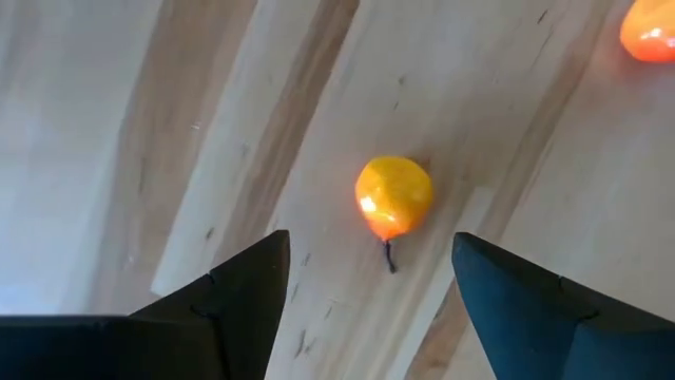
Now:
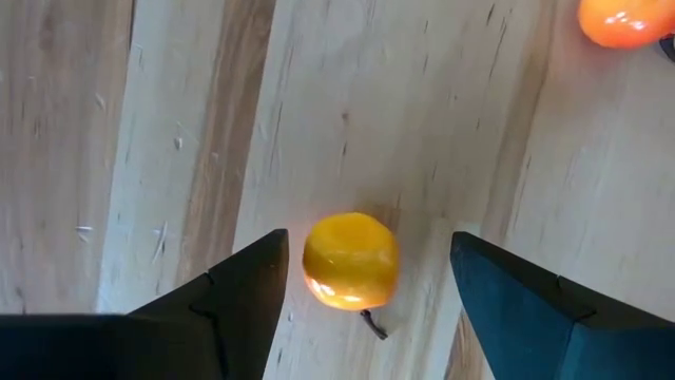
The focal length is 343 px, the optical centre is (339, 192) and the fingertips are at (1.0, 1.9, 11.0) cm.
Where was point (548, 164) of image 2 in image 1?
[567, 153]
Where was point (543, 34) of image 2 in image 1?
[587, 40]
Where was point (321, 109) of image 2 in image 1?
[383, 71]
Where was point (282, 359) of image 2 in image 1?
[310, 261]
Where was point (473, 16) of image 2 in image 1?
[526, 16]
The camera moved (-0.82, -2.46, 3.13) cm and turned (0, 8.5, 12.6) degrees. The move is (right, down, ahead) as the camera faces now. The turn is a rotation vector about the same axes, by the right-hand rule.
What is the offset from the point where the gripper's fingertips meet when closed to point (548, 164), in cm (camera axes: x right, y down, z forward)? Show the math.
In image 1: (567, 153)
Lens distortion: small
Without the rotation = (567, 153) rotated by (0, -8.5, -12.6) degrees = (488, 116)
Shift in x = 488 - 548 = -60 px
Pixels from centre = 488 - 339 = 149 px
Depth = (focal length * move right - pixels from centre * move ahead) / shift = (343 * (-0.82) - 149 * 3.13) / (-60) = (-281.26 - 466.37) / (-60) = -747.63 / (-60) = 12.5 cm
Right of the camera = (x - centre x) * depth / focal length = (548 - 339) * 12.5 / 343 = 7.6 cm
Down from the camera = (y - centre y) * depth / focal length = (164 - 192) * 12.5 / 343 = -1.0 cm
Offset = (right, down, depth) - fingertips = (7.6, -1.0, 12.5) - (1.0, 1.9, 11.0) = (6.6, -2.9, 1.5) cm
Would the fingertips close on that exact spot? no
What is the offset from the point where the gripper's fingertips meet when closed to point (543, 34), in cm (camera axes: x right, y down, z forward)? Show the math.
In image 1: (587, 40)
Lens distortion: small
Without the rotation = (587, 40) rotated by (0, -8.5, -12.6) degrees = (482, 11)
Shift in x = 482 - 543 = -61 px
Pixels from centre = 482 - 339 = 143 px
Depth = (focal length * move right - pixels from centre * move ahead) / shift = (343 * (-0.82) - 143 * 3.13) / (-61) = (-281.26 - 447.59) / (-61) = -728.85 / (-61) = 11.9 cm
Right of the camera = (x - centre x) * depth / focal length = (543 - 339) * 11.9 / 343 = 7.1 cm
Down from the camera = (y - centre y) * depth / focal length = (34 - 192) * 11.9 / 343 = -5.5 cm
Offset = (right, down, depth) - fingertips = (7.1, -5.5, 11.9) - (1.0, 1.9, 11.0) = (6.1, -7.4, 0.9) cm
Would the fingertips close on that exact spot? no
